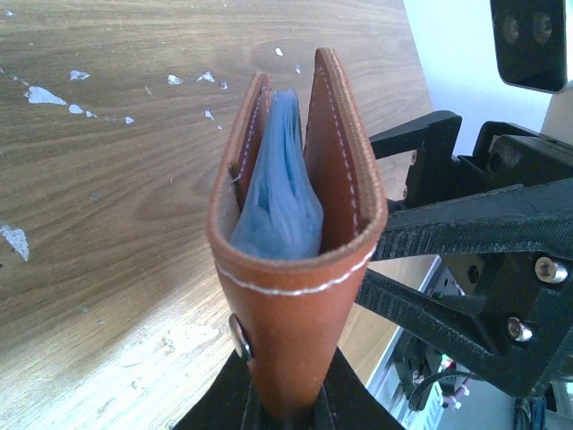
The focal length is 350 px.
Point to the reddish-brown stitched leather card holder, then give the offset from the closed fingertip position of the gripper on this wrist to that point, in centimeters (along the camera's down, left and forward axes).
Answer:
(300, 269), offset (-2.8, -0.1, -5.4)

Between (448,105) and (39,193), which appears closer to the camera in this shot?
(39,193)

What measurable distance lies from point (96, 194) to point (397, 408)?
0.31 meters

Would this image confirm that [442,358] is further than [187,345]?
Yes

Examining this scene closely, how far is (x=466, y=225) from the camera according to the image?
9.1cm

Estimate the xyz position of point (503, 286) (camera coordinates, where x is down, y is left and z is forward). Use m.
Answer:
(0.021, -0.068, 0.108)

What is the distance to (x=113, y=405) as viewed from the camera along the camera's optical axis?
145 mm

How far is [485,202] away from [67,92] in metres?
0.16

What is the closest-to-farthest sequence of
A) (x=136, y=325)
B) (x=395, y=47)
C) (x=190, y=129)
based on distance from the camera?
(x=136, y=325)
(x=190, y=129)
(x=395, y=47)

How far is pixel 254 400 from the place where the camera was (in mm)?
63

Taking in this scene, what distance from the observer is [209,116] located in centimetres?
20.5

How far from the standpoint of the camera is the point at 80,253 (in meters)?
0.14

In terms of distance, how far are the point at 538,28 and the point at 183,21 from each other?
17.3 cm

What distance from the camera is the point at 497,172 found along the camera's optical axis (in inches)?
5.50

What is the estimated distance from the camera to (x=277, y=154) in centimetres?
6.5

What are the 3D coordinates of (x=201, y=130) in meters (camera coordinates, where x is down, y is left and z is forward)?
(-0.050, 0.047, 0.199)

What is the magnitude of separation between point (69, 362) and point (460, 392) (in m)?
0.44

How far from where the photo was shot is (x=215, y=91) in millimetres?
211
